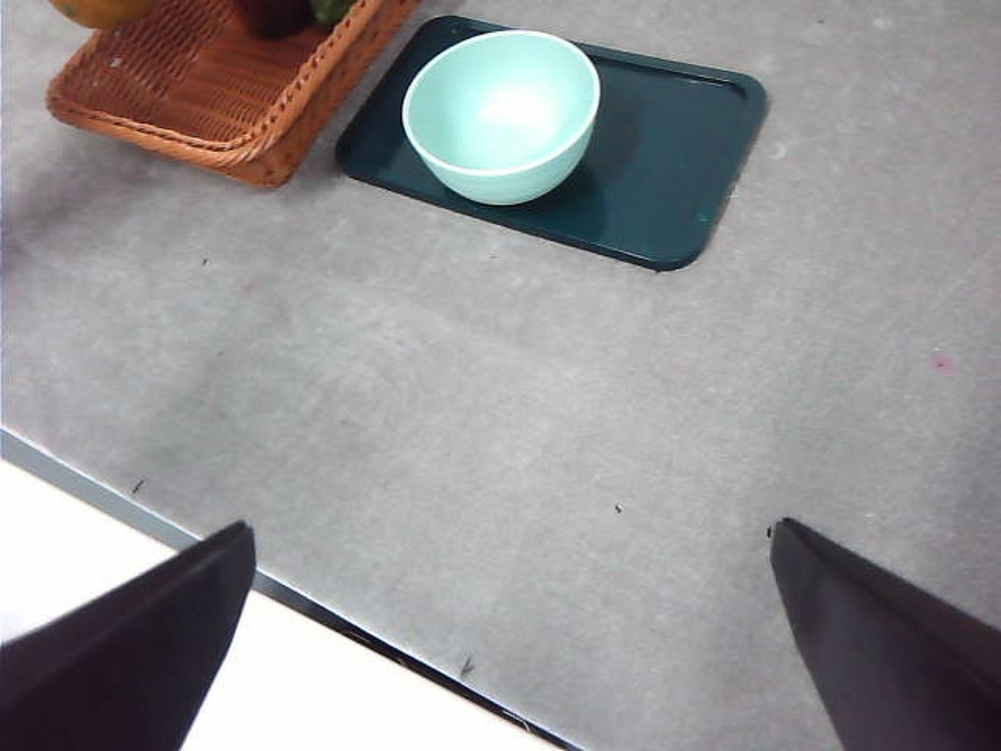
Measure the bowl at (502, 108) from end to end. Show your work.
Physical size ≈ 11.9 cm
Endpoints: (439, 177), (571, 45)
Size in pixels = √((571 - 439)² + (177 - 45)²) = 187 px
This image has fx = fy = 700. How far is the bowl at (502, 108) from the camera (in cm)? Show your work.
Depth = focal length × physical size / size in pixels = 700 × 11.9 / 187 = 44.5 cm
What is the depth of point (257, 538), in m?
0.38
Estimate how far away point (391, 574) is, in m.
0.36
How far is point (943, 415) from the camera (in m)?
0.36
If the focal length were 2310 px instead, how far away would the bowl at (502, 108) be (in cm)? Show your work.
Depth = focal length × physical size / size in pixels = 2310 × 11.9 / 187 = 147.0 cm
